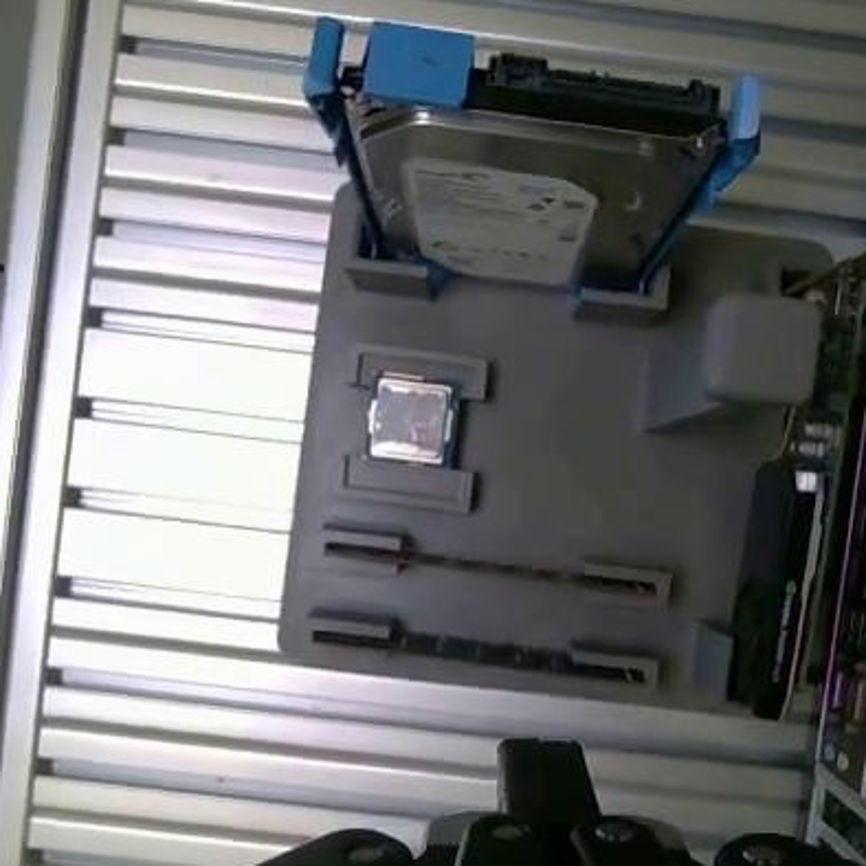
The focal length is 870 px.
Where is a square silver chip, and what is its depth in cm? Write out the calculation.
Location: (414, 412)
Edge pixels: (368, 413), (453, 425)
Size in the image = sqrt((453 - 368)^2 + (425 - 413)^2) = 86 px
True size ≈ 3.5 cm
Distance from the camera = focal length * true size / size in the image = 870 * 3.5 / 86 = 35.4 cm
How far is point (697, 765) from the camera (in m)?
0.379
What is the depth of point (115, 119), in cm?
37.3
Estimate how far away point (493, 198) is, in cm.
27.2
